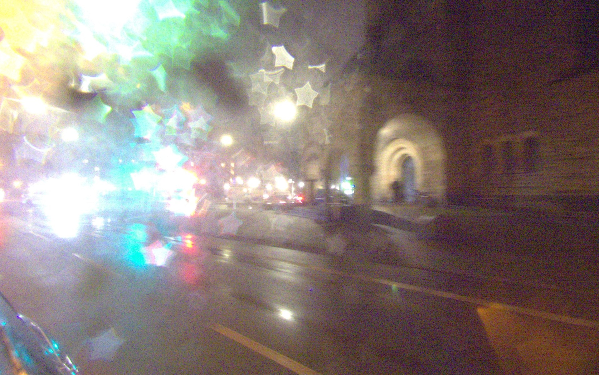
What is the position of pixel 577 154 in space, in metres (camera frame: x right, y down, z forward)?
(11.49, -1.26, 12.66)

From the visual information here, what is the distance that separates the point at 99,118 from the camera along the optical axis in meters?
54.8

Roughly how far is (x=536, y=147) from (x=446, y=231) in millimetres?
9756

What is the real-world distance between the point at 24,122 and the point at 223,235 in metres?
56.6

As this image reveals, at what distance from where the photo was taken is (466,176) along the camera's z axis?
55.6 ft

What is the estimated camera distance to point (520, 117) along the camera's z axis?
14.8 metres

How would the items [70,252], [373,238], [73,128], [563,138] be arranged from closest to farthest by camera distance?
[70,252] → [373,238] → [563,138] → [73,128]

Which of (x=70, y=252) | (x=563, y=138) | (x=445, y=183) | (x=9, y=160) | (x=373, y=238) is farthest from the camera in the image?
(x=9, y=160)

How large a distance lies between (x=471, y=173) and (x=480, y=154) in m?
1.10

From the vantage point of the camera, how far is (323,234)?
398 inches

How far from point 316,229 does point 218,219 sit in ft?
22.9

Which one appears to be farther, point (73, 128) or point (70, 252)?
point (73, 128)

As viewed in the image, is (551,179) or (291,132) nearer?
(551,179)

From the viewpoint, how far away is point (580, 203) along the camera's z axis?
12.5 meters

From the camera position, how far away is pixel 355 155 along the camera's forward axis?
14885 mm

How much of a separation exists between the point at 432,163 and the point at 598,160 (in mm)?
6695

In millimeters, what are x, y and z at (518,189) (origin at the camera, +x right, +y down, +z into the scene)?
(10598, 140, 14736)

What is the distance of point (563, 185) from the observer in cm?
1309

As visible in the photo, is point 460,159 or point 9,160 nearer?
point 460,159

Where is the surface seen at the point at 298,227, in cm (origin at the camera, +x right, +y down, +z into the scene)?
(12, 155, 1205)

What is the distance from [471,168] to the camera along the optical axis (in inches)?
667

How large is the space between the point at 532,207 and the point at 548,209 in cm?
57

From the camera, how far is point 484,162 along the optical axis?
54.2ft
